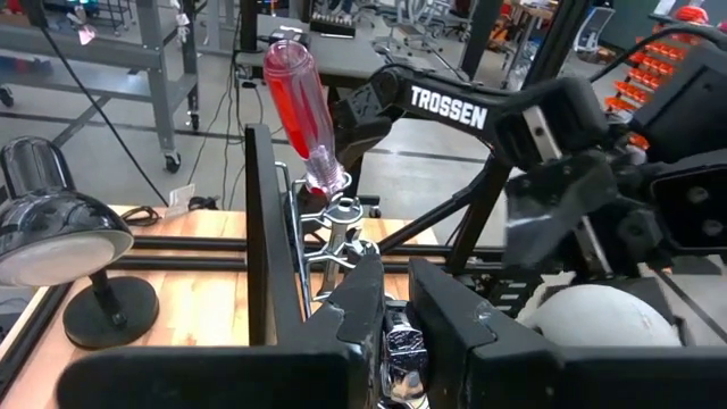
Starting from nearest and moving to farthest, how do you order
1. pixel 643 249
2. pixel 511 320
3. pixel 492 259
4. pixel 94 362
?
pixel 94 362 < pixel 511 320 < pixel 643 249 < pixel 492 259

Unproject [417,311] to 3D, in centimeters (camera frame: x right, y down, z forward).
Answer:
(1.2, 2.6, 9.1)

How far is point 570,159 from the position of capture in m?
0.21

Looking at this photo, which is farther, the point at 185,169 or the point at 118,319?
the point at 185,169

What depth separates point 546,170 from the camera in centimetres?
20.8

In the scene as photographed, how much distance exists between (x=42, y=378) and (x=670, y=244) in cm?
76.3

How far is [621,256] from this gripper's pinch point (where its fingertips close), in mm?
176

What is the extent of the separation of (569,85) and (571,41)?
17.85 inches

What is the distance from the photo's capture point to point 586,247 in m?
0.22

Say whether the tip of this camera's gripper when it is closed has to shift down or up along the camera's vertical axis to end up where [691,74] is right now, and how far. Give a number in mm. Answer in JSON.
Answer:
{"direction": "up", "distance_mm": 99}

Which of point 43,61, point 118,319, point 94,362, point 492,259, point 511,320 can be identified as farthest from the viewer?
point 43,61

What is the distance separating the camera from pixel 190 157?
259.7 cm

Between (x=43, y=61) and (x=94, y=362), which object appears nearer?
(x=94, y=362)

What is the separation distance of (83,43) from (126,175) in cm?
77.1

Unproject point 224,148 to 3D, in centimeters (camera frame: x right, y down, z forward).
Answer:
(-107.9, -44.9, 277.4)

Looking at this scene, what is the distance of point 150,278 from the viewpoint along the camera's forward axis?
2.344 ft

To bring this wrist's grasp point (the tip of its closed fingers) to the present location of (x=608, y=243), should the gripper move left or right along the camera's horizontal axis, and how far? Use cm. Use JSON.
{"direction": "right", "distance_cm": 13.2}

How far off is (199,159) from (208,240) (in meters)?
1.99

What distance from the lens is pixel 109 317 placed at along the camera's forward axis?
0.61m

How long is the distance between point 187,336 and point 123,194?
193.1cm

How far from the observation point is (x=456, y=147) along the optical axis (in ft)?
11.52

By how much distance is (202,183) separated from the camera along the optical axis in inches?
94.43

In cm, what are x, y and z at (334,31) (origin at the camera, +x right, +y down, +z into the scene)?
(-11.8, -64.4, 133.6)

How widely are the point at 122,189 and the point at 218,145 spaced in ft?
2.50

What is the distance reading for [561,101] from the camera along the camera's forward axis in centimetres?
21.9

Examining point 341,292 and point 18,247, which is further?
point 18,247

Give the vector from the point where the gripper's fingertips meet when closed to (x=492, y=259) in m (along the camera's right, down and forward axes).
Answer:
(0.298, 0.109, 0.792)
